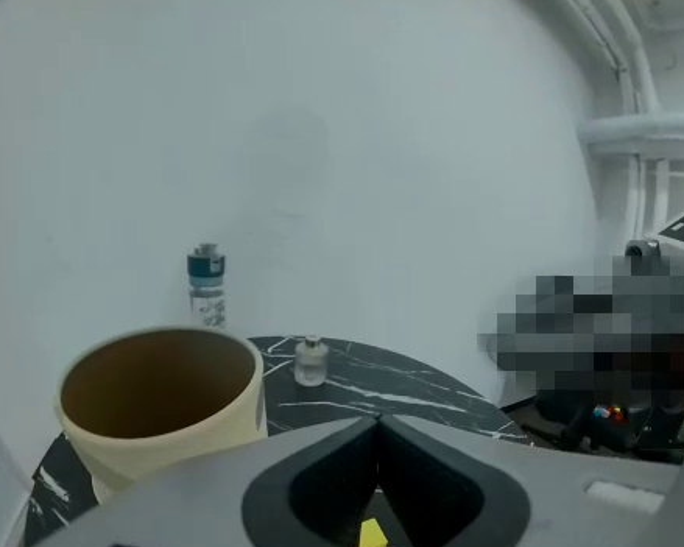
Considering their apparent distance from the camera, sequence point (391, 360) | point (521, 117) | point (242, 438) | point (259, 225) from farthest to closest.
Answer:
point (521, 117) → point (259, 225) → point (391, 360) → point (242, 438)

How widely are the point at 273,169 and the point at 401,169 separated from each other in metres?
0.416

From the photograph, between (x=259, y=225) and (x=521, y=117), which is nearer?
(x=259, y=225)

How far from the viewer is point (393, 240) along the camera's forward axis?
79.9 cm

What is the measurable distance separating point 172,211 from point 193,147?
19.1 cm

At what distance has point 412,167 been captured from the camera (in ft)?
2.537

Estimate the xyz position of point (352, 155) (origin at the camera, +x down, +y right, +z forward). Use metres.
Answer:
(-0.381, 0.027, 0.723)

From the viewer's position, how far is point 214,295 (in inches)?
16.70

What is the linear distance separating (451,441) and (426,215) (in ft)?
2.752

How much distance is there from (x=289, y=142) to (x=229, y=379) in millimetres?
668

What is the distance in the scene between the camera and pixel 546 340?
9.3 centimetres

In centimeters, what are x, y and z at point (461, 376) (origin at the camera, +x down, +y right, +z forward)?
(50.2, 57.7, 98.2)

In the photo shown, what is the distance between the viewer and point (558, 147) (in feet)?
3.088

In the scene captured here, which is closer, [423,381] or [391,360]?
[423,381]

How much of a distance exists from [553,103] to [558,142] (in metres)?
0.245

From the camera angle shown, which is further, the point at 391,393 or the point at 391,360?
the point at 391,360

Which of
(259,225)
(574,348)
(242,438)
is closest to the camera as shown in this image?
(574,348)

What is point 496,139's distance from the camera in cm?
83.5

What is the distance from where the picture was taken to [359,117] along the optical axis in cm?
70.6

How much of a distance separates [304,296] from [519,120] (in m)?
1.271

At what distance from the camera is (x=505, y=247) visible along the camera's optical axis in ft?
3.065

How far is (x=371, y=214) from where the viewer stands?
30.20 inches

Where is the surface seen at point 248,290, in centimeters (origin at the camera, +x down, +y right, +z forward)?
(4.9, -28.6, 70.7)
